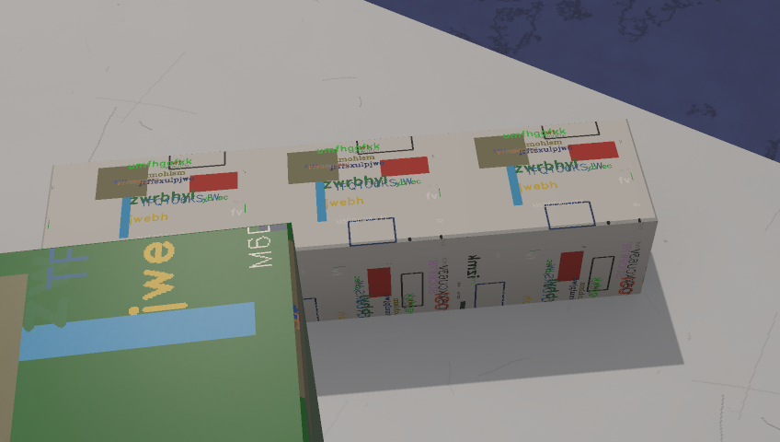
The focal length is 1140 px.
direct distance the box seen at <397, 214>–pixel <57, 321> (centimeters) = 18.4
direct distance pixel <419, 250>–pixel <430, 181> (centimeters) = 2.5
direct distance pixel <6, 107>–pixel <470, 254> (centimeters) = 20.9
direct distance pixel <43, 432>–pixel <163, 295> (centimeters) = 3.0
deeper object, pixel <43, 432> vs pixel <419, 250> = pixel <419, 250>
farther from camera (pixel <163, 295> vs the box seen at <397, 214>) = box seen at <397, 214>
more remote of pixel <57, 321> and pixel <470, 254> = pixel <470, 254>
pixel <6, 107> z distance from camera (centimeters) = 45.6
